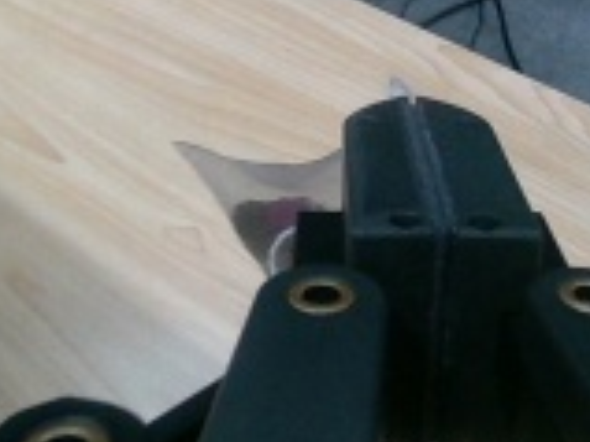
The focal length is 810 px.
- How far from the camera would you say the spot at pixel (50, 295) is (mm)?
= 317
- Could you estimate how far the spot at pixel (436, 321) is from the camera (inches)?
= 3.3
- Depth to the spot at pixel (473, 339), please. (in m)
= 0.084
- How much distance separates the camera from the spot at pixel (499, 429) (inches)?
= 3.4
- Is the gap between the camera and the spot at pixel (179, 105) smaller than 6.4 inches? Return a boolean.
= false
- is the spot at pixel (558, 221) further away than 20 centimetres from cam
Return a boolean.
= true
